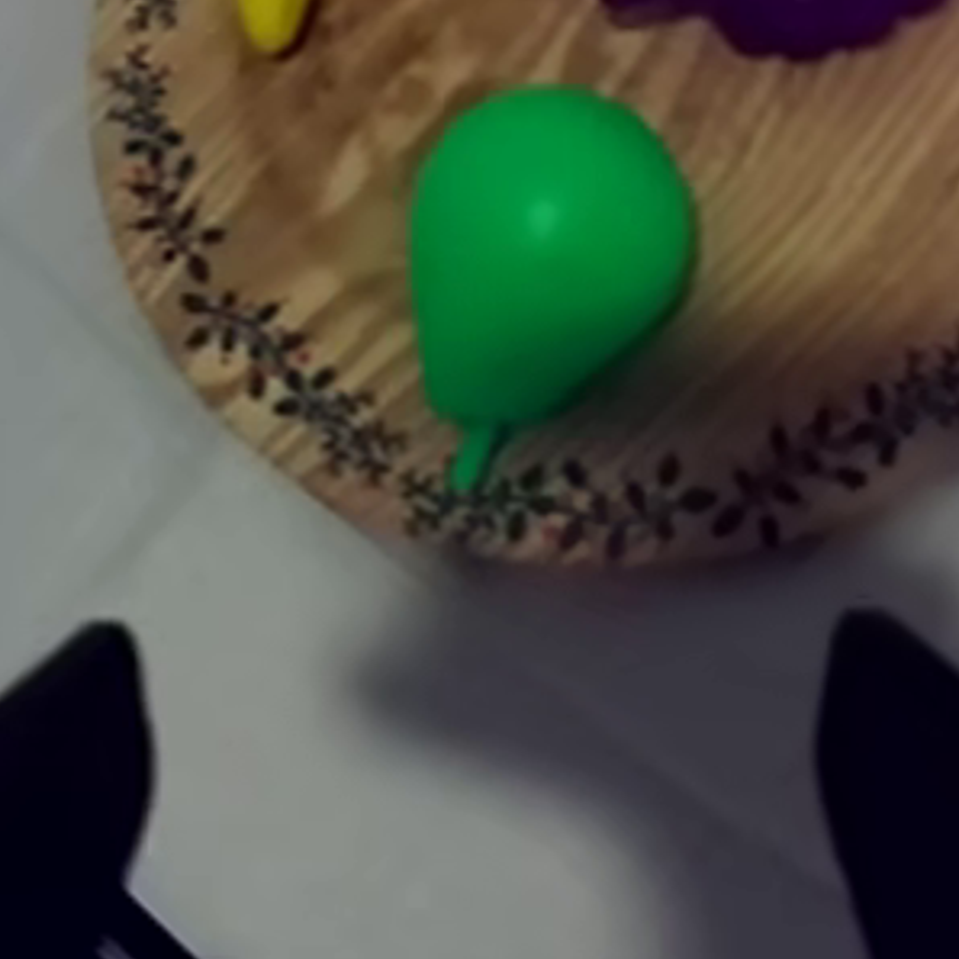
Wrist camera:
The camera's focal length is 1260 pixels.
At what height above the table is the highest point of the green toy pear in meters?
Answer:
0.057 meters
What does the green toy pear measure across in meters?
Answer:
0.067 meters
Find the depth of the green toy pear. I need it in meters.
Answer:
0.255 meters
